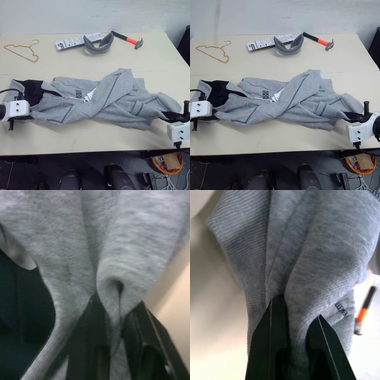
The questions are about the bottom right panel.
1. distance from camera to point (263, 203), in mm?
92 mm
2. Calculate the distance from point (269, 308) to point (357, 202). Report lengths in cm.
8.2 cm
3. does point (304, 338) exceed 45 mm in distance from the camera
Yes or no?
yes
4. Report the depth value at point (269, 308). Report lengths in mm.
72 mm
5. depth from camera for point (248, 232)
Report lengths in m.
0.093 m
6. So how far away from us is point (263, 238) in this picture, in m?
0.096 m
